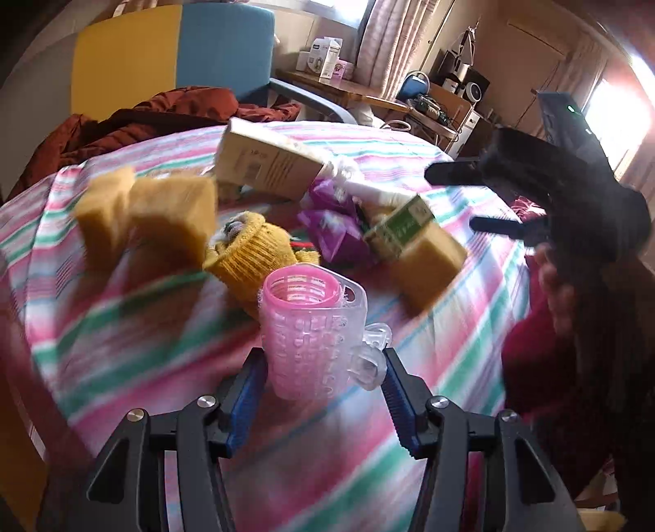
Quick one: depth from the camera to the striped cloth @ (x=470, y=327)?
8.3 in
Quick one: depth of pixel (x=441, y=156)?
22.5 in
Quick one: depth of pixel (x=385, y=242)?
7.9 in
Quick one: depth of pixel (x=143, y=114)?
12.0 in
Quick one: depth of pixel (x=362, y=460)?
4.8 in
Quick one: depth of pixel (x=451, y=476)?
1.7 in
